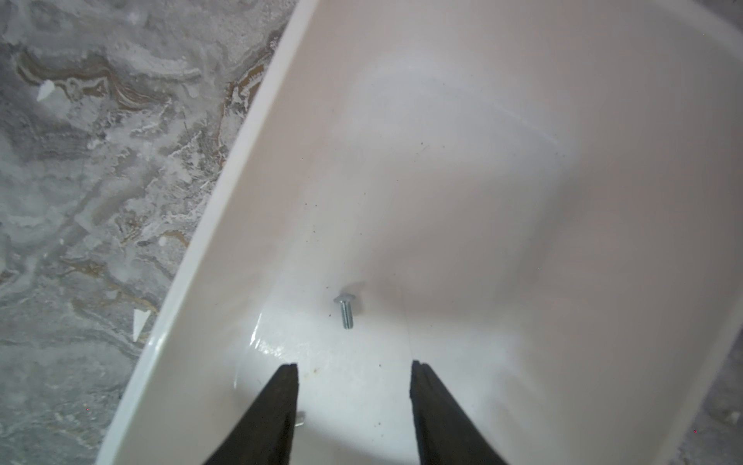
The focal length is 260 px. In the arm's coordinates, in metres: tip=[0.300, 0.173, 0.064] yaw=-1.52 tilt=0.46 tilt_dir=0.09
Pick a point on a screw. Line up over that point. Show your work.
Screw: at (344, 299)
Where the gripper would land: (359, 323)
Offset right in the image ≈ -0.008 m
Offset up in the image ≈ 0.012 m
Image right, in the arm's axes = (cos(yaw), sin(yaw)) = (cos(-1.52), sin(-1.52)) = (0.051, -0.999)
Image up, in the arm's axes = (-sin(yaw), cos(yaw)) = (0.999, 0.051)
Move = offset right × image right + offset up × image up = -0.008 × (0.051, -0.999) + 0.012 × (0.999, 0.051) = (0.012, 0.009) m
Goal = tip + move = (0.300, 0.173) + (0.012, 0.009) = (0.312, 0.182) m
Distance to move = √(0.012² + 0.009²) = 0.015 m
Already lined up (within 0.02 m)? 0.015 < 0.02, so yes
